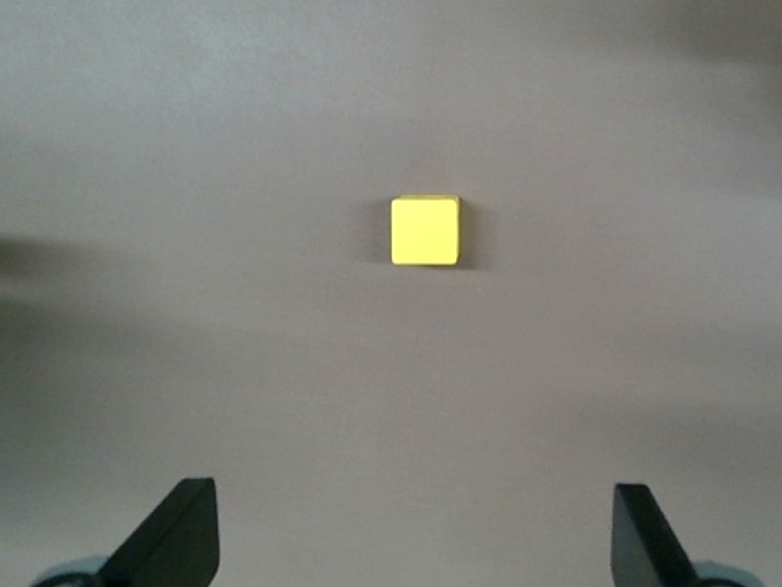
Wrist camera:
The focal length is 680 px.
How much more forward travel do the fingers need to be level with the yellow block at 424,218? 35.5 centimeters
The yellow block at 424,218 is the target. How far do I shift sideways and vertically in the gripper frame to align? 1.7 centimeters left / 4.7 centimeters up
